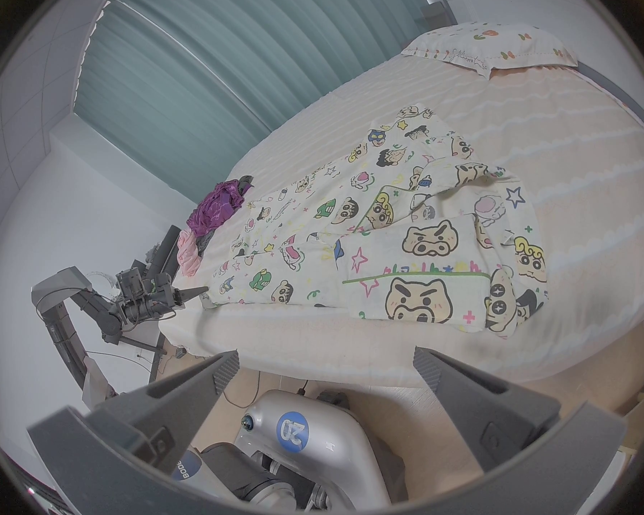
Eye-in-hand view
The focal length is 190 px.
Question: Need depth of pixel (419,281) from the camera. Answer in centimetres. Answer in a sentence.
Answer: The z-distance from the camera to pixel (419,281) is 13.4 cm.

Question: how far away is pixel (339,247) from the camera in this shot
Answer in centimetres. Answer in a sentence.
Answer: The depth of pixel (339,247) is 22.3 cm.

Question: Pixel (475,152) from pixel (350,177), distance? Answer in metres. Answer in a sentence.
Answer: A string stretched from pixel (475,152) to pixel (350,177) would measure 0.211 m.

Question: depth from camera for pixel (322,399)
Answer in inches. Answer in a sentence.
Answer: Looking through the camera, pixel (322,399) is about 17.8 in away.

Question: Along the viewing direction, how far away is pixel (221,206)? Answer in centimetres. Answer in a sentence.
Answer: Pixel (221,206) appears at a camera distance of 67.2 cm.

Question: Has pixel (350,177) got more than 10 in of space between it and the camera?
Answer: yes

